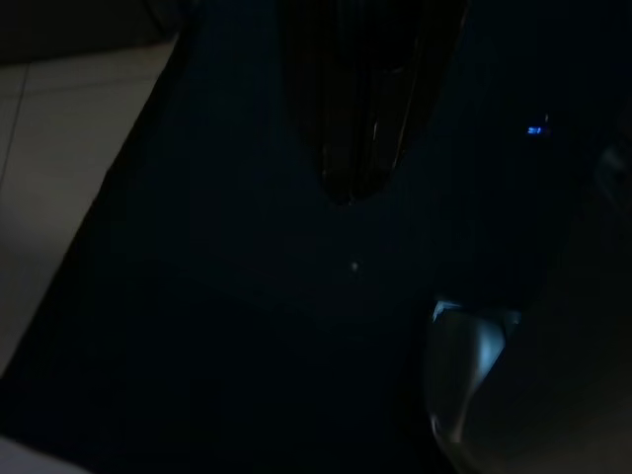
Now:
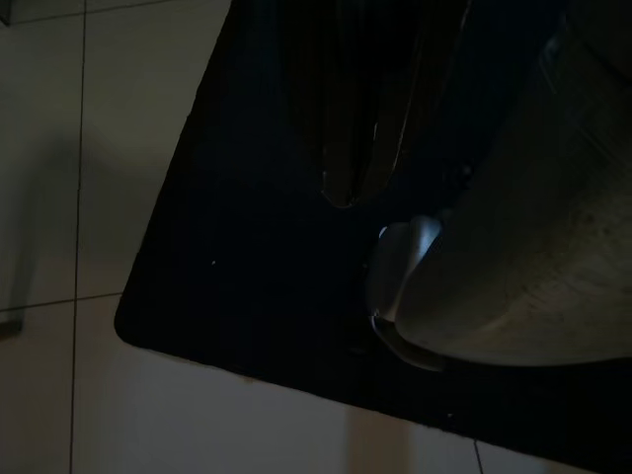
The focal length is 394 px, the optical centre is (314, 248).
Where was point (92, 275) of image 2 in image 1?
out of view
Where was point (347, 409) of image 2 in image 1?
out of view
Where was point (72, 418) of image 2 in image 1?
out of view
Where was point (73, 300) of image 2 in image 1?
out of view
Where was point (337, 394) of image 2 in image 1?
out of view
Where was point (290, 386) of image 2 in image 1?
out of view
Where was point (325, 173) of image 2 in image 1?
on the gripper
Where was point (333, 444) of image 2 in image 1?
out of view
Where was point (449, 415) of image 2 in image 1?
out of view
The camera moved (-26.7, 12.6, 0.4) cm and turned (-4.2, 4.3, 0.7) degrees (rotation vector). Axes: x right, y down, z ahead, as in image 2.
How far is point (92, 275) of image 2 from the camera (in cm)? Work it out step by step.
In image 1: out of view, so can't triangulate
Estimated depth ≈ 76.6 cm
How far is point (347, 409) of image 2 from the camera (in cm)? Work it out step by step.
In image 1: out of view, so can't triangulate
Estimated depth ≈ 68.1 cm
